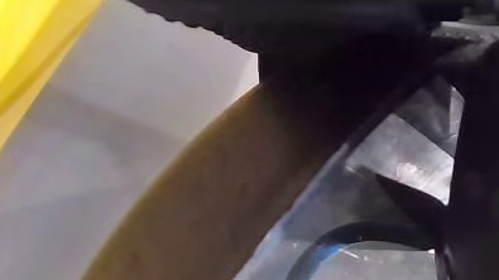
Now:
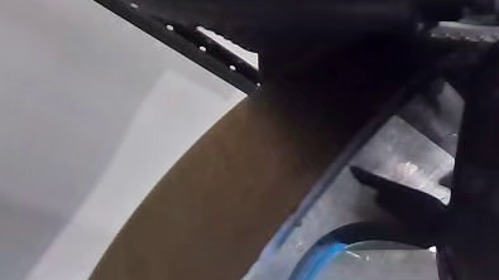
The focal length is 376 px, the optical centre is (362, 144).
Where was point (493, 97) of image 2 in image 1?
on the gripper
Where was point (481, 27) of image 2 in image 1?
on the gripper
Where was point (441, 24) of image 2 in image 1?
on the gripper
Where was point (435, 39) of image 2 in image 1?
on the gripper
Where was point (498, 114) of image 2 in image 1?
on the gripper
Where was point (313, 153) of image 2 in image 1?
on the gripper
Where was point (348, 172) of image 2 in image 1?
on the gripper
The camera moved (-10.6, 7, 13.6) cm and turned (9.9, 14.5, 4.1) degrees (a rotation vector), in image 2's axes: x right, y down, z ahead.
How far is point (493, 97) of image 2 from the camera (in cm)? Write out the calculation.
Same point in image 1: it moves with the camera, so can't triangulate
Depth by eye ≈ 6.1 cm
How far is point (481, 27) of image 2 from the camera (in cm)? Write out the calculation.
Same point in image 1: it moves with the camera, so can't triangulate
Depth by eye ≈ 6.2 cm
